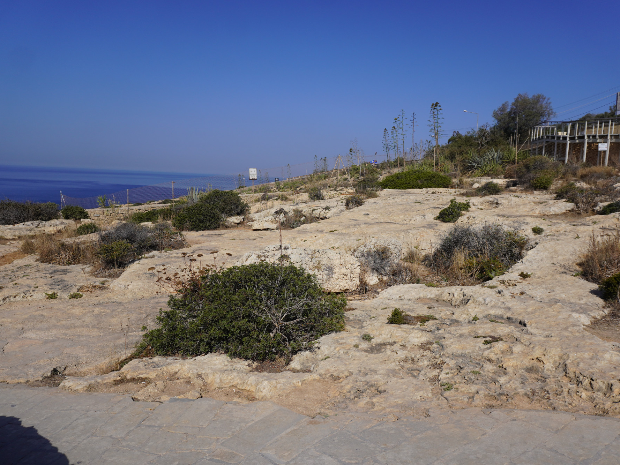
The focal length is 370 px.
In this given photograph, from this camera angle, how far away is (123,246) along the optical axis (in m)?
10.2

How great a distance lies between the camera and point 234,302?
484cm

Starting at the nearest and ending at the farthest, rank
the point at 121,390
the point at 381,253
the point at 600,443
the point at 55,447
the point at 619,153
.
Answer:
1. the point at 600,443
2. the point at 55,447
3. the point at 121,390
4. the point at 381,253
5. the point at 619,153

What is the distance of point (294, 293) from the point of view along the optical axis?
5300 mm

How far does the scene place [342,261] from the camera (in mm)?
7871

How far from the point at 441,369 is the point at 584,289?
3699 millimetres

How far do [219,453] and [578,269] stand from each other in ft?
23.2

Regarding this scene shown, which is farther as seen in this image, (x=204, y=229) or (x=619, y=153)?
(x=619, y=153)

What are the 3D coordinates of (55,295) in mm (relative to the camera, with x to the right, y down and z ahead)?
(-5245, 1295, 7734)

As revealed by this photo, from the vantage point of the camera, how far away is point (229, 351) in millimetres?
4711

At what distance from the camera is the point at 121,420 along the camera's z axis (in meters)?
3.33

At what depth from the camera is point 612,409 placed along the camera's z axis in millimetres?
3024

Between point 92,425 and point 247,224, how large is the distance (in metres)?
13.6

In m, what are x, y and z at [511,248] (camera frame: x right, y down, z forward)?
(4.79, 0.39, 8.63)

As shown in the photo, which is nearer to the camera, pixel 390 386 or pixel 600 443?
pixel 600 443

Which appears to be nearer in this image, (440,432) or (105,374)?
(440,432)

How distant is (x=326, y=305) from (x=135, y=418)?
2.74 metres

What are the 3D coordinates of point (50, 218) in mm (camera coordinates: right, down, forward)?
(-13907, -767, 20127)

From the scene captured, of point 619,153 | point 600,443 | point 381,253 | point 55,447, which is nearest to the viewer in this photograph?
point 600,443

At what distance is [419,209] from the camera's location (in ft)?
43.0

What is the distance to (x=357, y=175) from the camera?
31.1 metres

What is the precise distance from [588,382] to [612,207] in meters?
9.99

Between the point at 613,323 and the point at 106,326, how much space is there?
24.9 feet
